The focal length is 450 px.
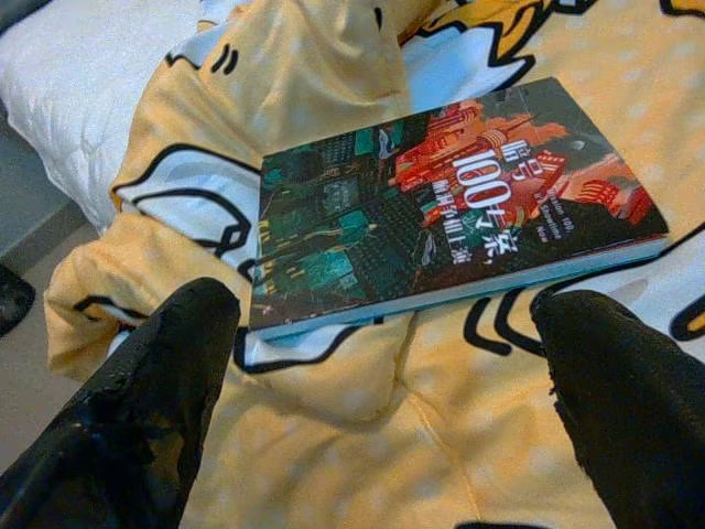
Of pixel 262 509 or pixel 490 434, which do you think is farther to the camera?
pixel 262 509

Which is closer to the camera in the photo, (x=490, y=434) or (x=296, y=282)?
(x=490, y=434)

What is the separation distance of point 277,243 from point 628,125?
0.20 meters

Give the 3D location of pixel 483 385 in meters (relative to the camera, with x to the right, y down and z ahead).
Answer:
(0.058, 0.052, 0.196)

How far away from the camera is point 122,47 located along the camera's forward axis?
0.65m

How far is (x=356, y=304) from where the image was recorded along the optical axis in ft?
0.72

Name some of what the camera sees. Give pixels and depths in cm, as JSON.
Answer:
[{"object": "book", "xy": [441, 211], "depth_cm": 23.7}]

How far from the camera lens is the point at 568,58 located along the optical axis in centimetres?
27.8

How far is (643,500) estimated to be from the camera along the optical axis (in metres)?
0.07

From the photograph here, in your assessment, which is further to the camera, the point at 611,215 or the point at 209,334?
the point at 611,215

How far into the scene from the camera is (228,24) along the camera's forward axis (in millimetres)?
316

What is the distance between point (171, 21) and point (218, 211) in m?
0.49

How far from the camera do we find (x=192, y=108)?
30.2 centimetres

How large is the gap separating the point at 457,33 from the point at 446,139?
112mm

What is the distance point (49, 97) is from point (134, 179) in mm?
516

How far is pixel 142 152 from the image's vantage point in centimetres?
30.8

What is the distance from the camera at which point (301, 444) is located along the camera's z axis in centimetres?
23.0

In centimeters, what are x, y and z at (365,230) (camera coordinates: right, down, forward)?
(0.9, -1.8, 24.5)
